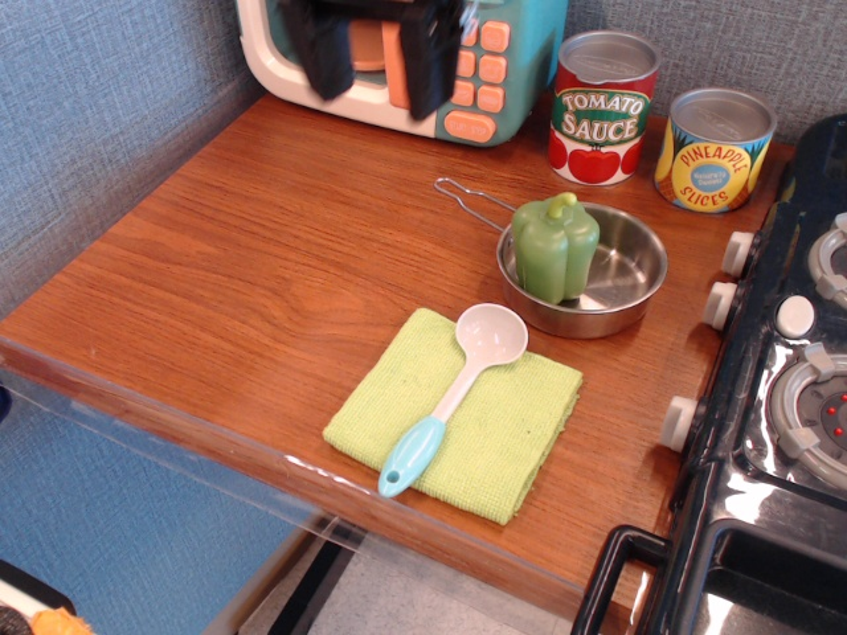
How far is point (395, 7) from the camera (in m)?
0.329
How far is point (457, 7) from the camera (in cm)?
31.5
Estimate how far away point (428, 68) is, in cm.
32.8
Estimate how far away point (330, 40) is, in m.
0.366
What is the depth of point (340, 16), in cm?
34.9
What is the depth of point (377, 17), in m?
0.338
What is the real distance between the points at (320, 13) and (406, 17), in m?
0.056
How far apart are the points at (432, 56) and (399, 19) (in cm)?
1.9
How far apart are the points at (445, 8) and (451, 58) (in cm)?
3.2
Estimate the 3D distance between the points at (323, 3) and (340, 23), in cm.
2.0
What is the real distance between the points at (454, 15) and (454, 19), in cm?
0.2
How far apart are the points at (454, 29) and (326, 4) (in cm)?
6.6
